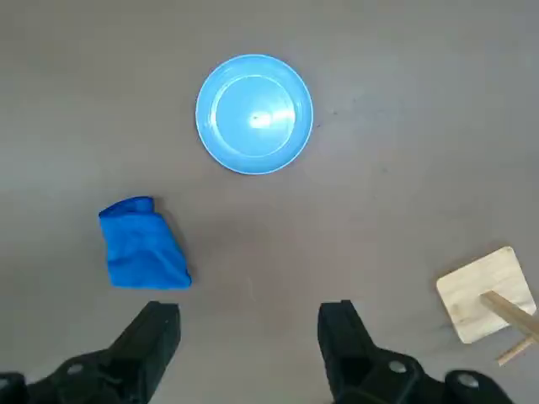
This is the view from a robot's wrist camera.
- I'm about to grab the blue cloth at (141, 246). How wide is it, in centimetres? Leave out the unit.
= 12.4
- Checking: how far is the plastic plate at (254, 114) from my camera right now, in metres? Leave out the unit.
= 0.563
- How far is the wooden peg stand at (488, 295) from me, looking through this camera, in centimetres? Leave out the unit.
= 62.2
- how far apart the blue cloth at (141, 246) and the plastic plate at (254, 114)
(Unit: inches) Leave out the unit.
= 12.1
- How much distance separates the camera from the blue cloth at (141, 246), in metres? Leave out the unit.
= 0.578
